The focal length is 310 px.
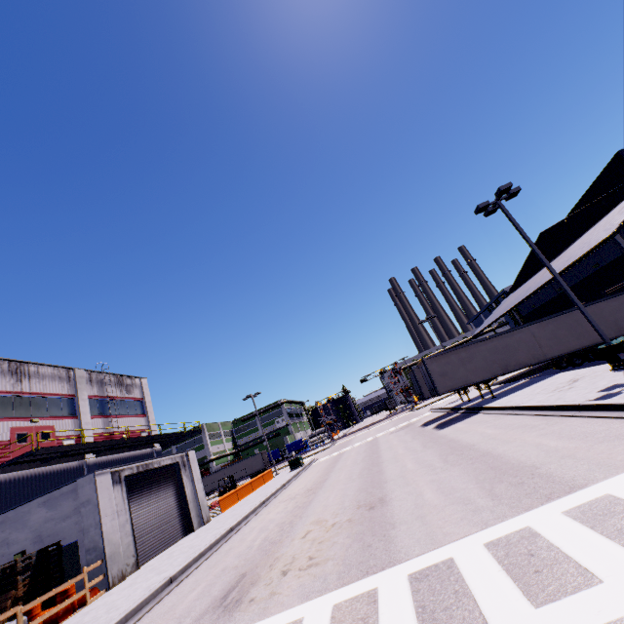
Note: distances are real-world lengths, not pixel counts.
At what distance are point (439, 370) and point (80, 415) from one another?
28.1 meters

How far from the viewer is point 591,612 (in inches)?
129

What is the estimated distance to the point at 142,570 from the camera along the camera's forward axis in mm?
14516

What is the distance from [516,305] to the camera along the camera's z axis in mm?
25297

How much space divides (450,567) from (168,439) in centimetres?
3253

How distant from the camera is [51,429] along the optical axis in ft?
73.6

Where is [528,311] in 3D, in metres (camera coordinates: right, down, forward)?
(24.03, -0.05, 34.56)

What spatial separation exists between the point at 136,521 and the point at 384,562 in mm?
16284

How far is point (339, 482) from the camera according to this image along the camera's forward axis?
55.4ft

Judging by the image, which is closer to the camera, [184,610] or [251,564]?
[184,610]

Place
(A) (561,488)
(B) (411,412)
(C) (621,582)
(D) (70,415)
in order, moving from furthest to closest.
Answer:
(B) (411,412)
(D) (70,415)
(A) (561,488)
(C) (621,582)

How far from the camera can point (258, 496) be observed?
77.8ft

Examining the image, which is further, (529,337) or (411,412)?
(411,412)

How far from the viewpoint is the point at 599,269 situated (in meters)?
23.9

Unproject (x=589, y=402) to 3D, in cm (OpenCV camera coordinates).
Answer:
(893, 290, 1005)

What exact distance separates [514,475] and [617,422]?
3262 mm

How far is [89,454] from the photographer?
24.2m

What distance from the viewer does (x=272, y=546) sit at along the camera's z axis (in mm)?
10523

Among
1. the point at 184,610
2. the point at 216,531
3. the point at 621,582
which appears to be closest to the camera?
the point at 621,582

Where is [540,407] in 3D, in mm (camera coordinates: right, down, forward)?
(9401, 3909, 12828)

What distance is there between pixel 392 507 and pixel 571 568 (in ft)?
19.3

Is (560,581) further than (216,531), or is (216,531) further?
(216,531)

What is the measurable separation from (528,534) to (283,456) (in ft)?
257
